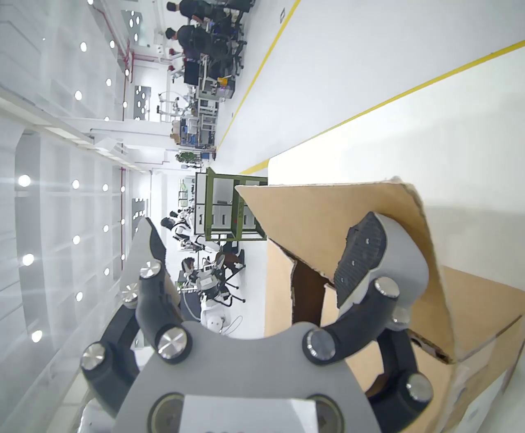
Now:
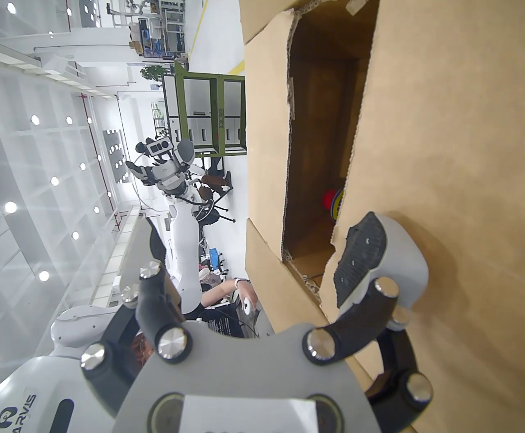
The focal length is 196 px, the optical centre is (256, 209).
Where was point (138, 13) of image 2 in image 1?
[181, 115]
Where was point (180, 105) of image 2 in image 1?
[208, 196]
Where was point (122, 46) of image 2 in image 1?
[164, 136]
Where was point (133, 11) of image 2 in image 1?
[177, 113]
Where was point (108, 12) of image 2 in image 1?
[157, 112]
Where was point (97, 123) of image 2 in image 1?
[129, 191]
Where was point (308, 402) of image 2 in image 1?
on the gripper
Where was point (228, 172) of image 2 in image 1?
[242, 250]
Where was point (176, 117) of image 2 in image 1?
[202, 204]
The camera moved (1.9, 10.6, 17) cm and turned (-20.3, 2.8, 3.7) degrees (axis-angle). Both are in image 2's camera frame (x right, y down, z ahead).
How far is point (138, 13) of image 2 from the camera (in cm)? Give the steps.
Same point in image 1: (181, 115)
Lens distortion: too large to triangulate
Depth by eye ≈ 416.7 cm
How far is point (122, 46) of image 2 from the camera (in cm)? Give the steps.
Same point in image 1: (164, 136)
Lens distortion: too large to triangulate
Depth by eye ≈ 453.5 cm
